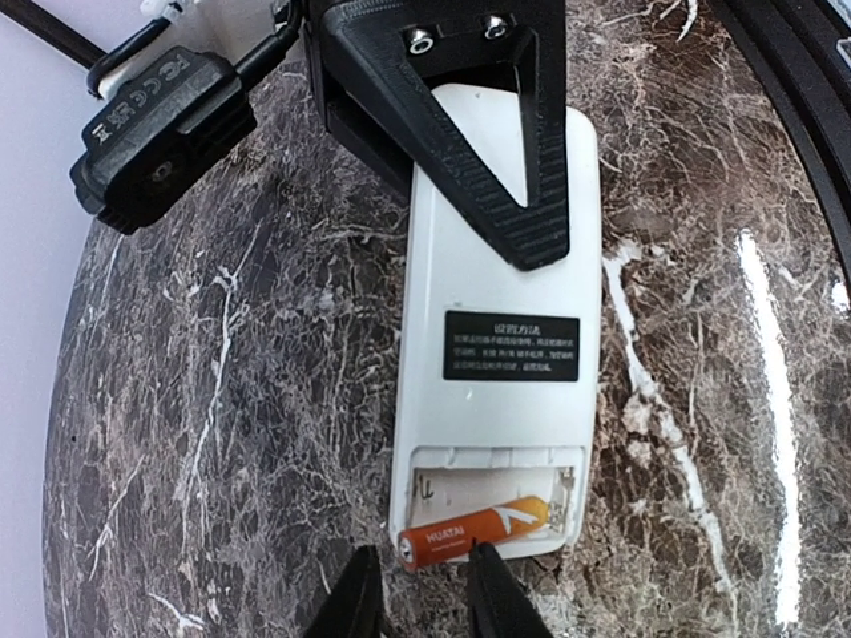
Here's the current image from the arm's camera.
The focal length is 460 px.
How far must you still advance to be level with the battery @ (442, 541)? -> 0.3 in
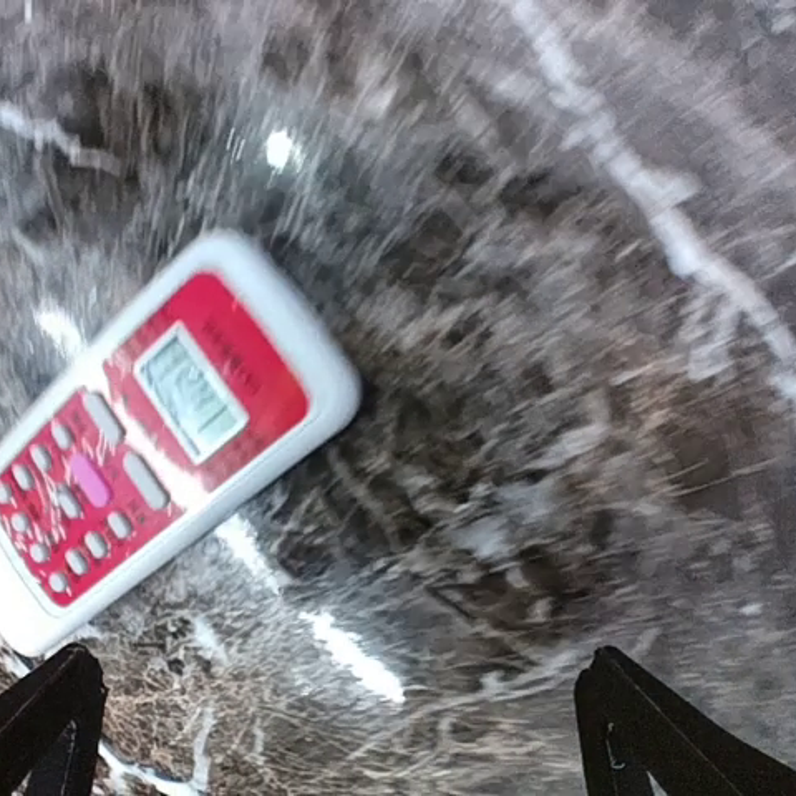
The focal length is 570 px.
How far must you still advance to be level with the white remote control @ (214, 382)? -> 2.0 in
